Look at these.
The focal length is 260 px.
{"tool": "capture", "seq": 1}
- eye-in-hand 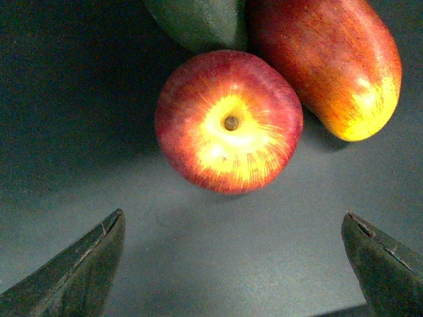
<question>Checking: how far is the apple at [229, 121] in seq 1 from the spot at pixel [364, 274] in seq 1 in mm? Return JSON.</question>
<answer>{"value_mm": 84}</answer>
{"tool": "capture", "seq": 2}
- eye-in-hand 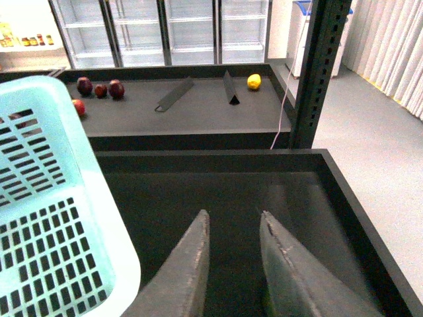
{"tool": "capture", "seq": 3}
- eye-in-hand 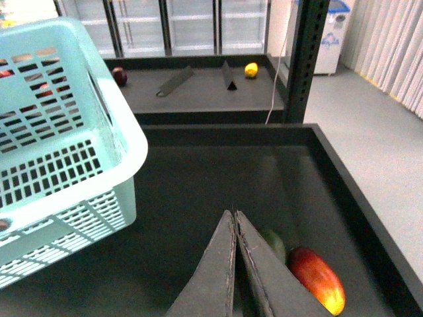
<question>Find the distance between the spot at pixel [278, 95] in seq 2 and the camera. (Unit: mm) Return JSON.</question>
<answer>{"value_mm": 1251}</answer>
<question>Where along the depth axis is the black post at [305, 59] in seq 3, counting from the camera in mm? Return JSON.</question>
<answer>{"value_mm": 728}</answer>
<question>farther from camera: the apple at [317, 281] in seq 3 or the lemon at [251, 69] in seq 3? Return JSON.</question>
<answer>{"value": "lemon"}</answer>
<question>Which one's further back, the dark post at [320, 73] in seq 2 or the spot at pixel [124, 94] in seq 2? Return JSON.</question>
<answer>{"value": "spot at pixel [124, 94] in seq 2"}</answer>
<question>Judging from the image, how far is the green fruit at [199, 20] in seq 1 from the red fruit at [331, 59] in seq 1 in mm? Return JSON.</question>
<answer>{"value_mm": 79}</answer>
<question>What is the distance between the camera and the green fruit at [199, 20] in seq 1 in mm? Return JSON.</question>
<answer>{"value_mm": 155}</answer>
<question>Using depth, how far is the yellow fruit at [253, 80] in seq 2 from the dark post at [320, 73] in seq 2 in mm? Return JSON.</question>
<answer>{"value_mm": 676}</answer>
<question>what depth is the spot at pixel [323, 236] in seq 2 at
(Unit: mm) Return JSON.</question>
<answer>{"value_mm": 618}</answer>
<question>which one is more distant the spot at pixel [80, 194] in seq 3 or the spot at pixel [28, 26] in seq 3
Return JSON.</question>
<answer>{"value": "spot at pixel [28, 26] in seq 3"}</answer>
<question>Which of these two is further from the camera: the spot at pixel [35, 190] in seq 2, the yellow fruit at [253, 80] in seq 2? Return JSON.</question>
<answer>{"value": "yellow fruit at [253, 80] in seq 2"}</answer>
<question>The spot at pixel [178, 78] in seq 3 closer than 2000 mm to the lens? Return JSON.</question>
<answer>{"value": true}</answer>
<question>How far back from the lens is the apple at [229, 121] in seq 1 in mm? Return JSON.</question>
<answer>{"value_mm": 131}</answer>
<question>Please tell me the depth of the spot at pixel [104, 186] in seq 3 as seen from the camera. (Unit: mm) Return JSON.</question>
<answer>{"value_mm": 219}</answer>
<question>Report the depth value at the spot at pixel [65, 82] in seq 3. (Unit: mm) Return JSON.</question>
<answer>{"value_mm": 404}</answer>
